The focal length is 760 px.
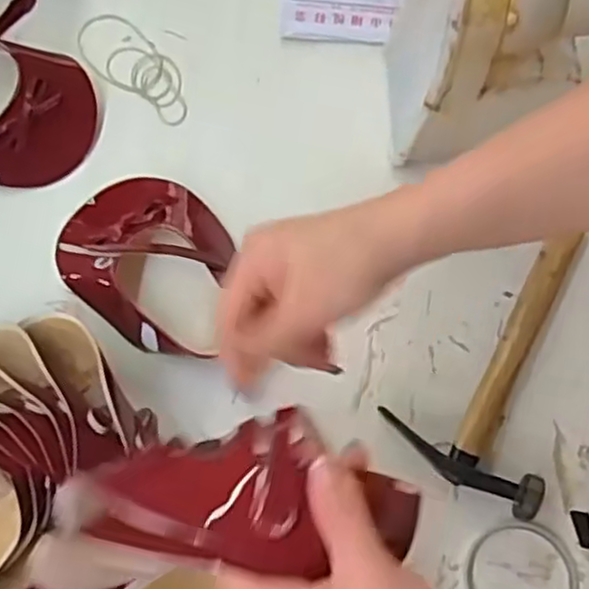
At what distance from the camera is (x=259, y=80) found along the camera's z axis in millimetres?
700

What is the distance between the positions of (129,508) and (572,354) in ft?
1.445

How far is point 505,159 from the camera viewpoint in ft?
1.266

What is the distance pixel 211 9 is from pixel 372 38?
15.3 cm

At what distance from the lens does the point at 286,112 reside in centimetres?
70.2

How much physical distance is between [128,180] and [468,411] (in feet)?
1.141

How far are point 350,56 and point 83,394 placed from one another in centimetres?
38.6

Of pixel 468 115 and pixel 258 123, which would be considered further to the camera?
pixel 258 123

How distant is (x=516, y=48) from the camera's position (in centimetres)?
53.7

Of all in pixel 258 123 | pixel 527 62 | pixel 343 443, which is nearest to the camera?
pixel 527 62

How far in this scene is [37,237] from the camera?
2.110ft

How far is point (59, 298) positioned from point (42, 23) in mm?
250

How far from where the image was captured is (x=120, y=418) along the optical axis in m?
0.543

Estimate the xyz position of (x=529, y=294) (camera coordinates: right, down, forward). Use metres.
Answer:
(0.191, 0.000, 0.631)

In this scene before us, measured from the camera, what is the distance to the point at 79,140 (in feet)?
2.149

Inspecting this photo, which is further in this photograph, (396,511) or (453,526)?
(453,526)

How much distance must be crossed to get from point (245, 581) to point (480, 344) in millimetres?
373

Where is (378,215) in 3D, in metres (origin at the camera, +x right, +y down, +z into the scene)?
(0.041, -0.039, 0.377)

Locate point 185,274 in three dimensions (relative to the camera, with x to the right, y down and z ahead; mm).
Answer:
(-85, -16, 584)

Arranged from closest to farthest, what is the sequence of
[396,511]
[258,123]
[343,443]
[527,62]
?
[396,511], [527,62], [343,443], [258,123]

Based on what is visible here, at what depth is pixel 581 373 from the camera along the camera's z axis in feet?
2.160

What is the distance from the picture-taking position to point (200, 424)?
618 millimetres

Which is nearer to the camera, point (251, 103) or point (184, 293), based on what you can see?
point (184, 293)
